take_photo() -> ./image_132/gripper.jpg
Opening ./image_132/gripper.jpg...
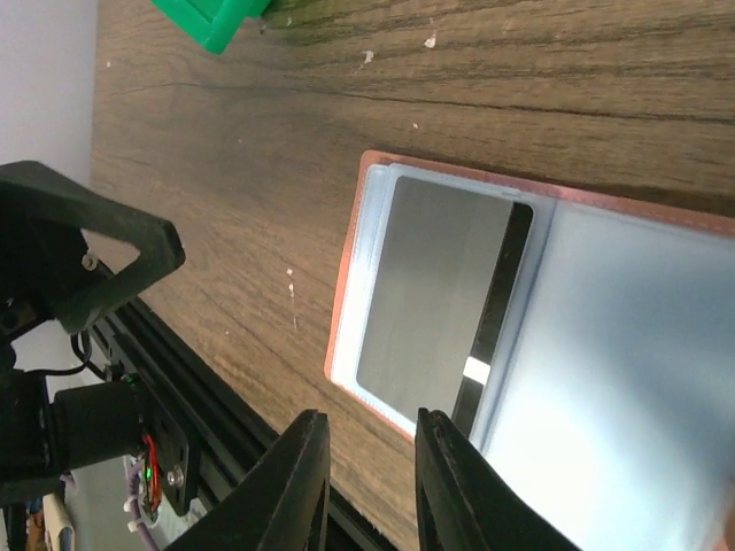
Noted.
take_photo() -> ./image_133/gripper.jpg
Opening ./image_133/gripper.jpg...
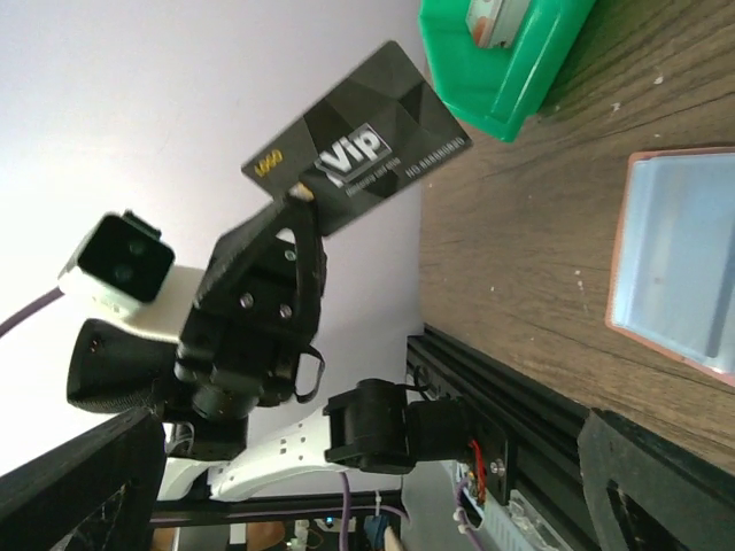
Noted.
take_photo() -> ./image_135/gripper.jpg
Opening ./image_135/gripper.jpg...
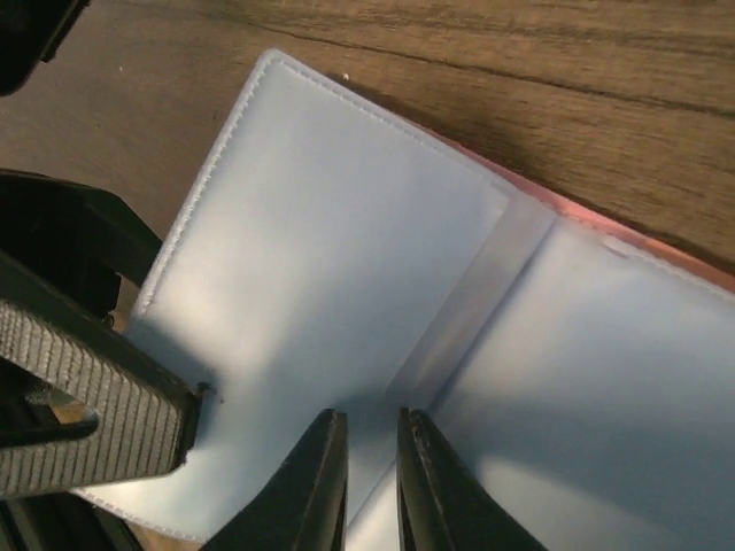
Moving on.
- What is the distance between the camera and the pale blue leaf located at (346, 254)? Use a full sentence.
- The camera depth at the pale blue leaf located at (346, 254) is 3.3 in.
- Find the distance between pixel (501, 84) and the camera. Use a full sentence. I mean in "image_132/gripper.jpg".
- Pixel (501, 84) appears at a camera distance of 5.8 in.
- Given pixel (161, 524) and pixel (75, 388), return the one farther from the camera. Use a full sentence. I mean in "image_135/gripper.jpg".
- Out of pixel (161, 524) and pixel (75, 388), the one further from the camera is pixel (161, 524).
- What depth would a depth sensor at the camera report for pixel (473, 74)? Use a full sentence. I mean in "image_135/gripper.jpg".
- The z-distance from the camera to pixel (473, 74) is 4.3 in.
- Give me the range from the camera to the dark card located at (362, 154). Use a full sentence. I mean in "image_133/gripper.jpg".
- The image puts the dark card located at (362, 154) at a depth of 7.2 in.
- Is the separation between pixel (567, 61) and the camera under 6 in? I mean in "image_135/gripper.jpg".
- Yes.
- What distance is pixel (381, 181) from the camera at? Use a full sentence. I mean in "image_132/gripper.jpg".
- Relative to the camera, pixel (381, 181) sits at a depth of 6.6 in.
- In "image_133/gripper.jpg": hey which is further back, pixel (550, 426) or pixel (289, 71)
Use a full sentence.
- Of pixel (550, 426) and pixel (289, 71), the more remote from the camera is pixel (289, 71).
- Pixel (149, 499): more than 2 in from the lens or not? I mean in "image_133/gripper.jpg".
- Yes.
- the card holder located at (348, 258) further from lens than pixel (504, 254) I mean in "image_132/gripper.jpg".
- Yes.
